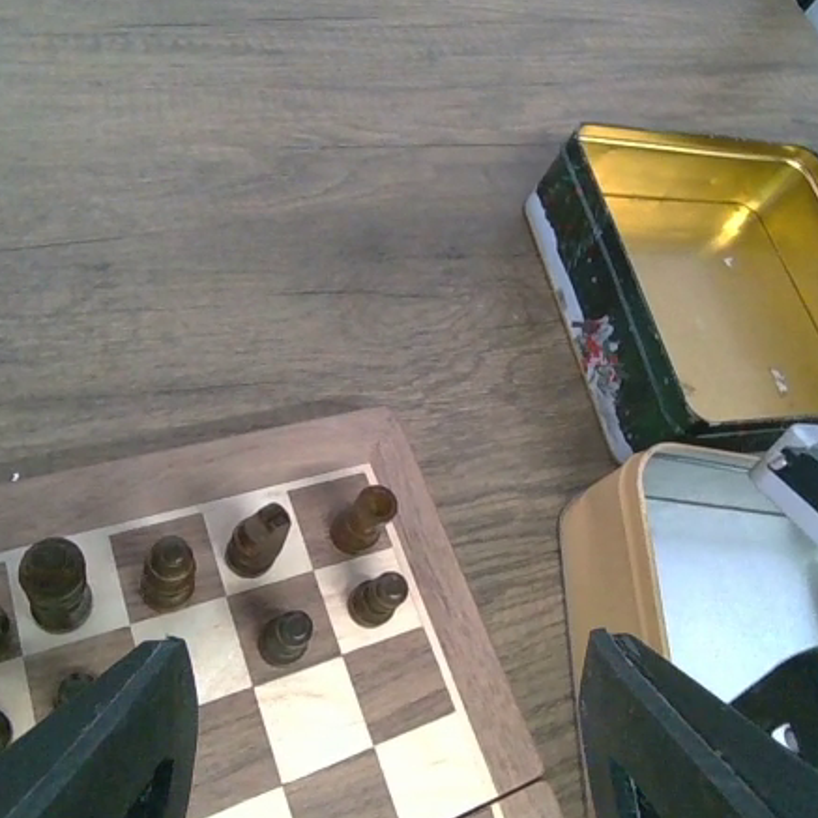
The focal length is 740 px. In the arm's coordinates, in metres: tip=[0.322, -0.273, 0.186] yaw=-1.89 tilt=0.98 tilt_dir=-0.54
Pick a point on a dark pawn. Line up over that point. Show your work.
Dark pawn: pixel (55, 586)
Going straight down, the gripper lands at: (237, 762)
Gap right in the picture ≈ -0.054 m
Gap up in the picture ≈ 0.036 m
Picture right, in the arm's axes = (cos(yaw), sin(yaw)) = (cos(-1.89), sin(-1.89)) = (-0.314, -0.949)
Picture up, in the arm's axes = (-sin(yaw), cos(yaw)) = (0.949, -0.314)
Move = gap right · picture right + gap up · picture up = -0.054 · (-0.314, -0.949) + 0.036 · (0.949, -0.314) = (0.051, 0.040) m
Target = tip + move = (0.322, -0.273) + (0.051, 0.040) = (0.373, -0.233) m
Distance to move = √(0.051² + 0.040²) = 0.065 m
Lined up already (within 0.02 m)? 0.065 ≥ 0.02, so no
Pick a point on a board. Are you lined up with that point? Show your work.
Board: pixel (354, 749)
Going straight down, the gripper lands at: (237, 762)
Gap right in the picture ≈ 0.036 m
Gap up in the picture ≈ 0.005 m
Picture right, in the arm's axes = (cos(yaw), sin(yaw)) = (cos(-1.89), sin(-1.89)) = (-0.314, -0.949)
Picture up, in the arm's axes = (-sin(yaw), cos(yaw)) = (0.949, -0.314)
Move = gap right · picture right + gap up · picture up = 0.036 · (-0.314, -0.949) + 0.005 · (0.949, -0.314) = (-0.007, -0.036) m
Target = tip + move = (0.322, -0.273) + (-0.007, -0.036) = (0.315, -0.309) m
Distance to move = √((-0.007)² + (-0.036)²) = 0.037 m
Lined up (within 0.02 m)? 0.037 ≥ 0.02, so no
